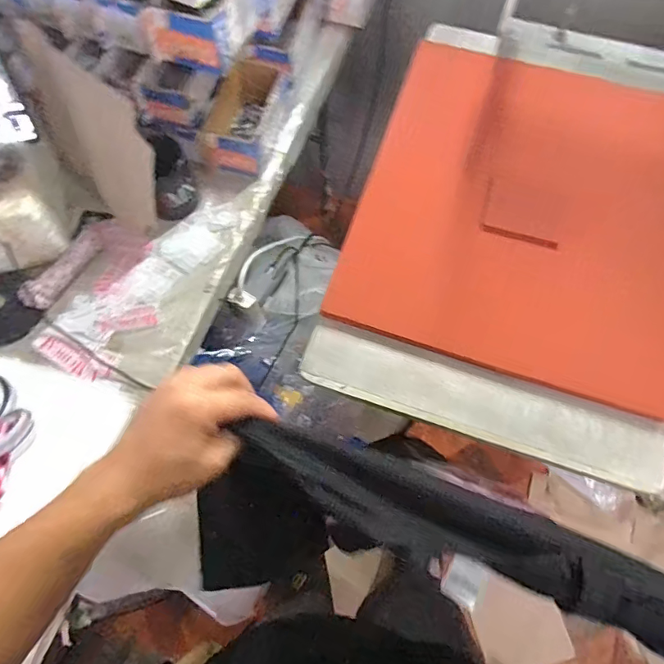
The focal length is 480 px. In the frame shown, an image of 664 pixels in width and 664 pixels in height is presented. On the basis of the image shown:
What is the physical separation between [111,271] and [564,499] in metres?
1.250

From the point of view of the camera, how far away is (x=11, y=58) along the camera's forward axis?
2.242ft

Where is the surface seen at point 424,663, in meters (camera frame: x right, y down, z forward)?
(0.104, 0.374, 0.543)

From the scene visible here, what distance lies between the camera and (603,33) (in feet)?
2.850

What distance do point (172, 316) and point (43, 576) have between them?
0.421 m

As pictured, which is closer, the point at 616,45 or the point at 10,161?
the point at 10,161

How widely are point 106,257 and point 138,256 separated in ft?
0.152

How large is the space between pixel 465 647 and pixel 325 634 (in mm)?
163

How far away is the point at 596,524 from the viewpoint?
1.261 m

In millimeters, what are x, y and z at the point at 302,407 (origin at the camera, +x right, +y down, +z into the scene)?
(-52, 131, 834)

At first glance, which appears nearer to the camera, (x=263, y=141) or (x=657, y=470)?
(x=657, y=470)

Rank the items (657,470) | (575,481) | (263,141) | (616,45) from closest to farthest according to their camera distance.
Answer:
(657,470), (263,141), (616,45), (575,481)

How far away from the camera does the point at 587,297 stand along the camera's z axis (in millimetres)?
576

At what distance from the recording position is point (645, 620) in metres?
0.307

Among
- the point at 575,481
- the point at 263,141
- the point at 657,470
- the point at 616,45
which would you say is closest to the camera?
the point at 657,470

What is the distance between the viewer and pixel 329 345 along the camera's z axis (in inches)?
20.96

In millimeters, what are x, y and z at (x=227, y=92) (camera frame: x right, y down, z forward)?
(-165, -377, 758)

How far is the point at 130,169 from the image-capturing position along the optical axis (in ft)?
2.427

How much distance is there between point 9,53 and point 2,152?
0.175 metres

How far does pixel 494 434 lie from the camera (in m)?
0.520

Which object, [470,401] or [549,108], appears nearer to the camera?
[470,401]

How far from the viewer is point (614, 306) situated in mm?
564

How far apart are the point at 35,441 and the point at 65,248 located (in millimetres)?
283
